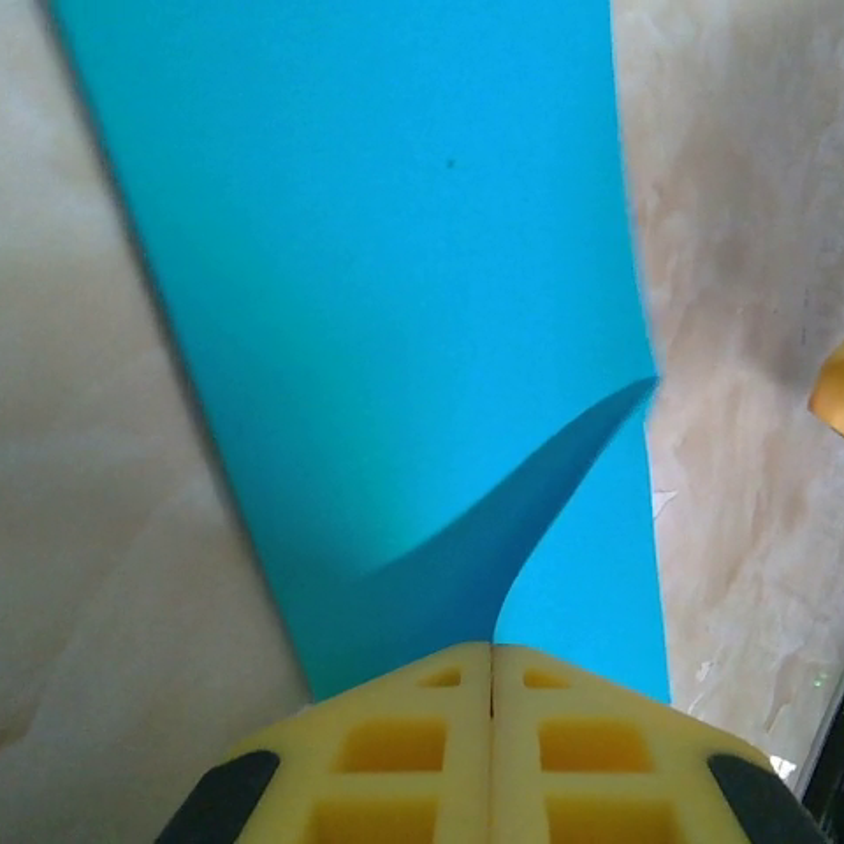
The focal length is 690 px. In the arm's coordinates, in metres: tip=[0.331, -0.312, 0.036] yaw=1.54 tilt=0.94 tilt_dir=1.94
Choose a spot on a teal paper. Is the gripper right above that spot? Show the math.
Teal paper: at (370, 189)
Where the gripper would land: (394, 641)
Offset right in the image ≈ -0.005 m
Offset up in the image ≈ 0.066 m
Image right, in the arm's axes = (cos(yaw), sin(yaw)) = (cos(1.54), sin(1.54)) = (0.031, 1.000)
Image up, in the arm's axes = (-sin(yaw), cos(yaw)) = (-1.000, 0.031)
Move = offset right × image right + offset up × image up = -0.005 × (0.031, 1.000) + 0.066 × (-1.000, 0.031) = (-0.066, -0.003) m
New position = tip + move = (0.331, -0.312) + (-0.066, -0.003) = (0.265, -0.315) m
Distance to move = √((-0.066)² + (-0.003)²) = 0.066 m
Lined up (within 0.02 m)? 0.066 ≥ 0.02, so no
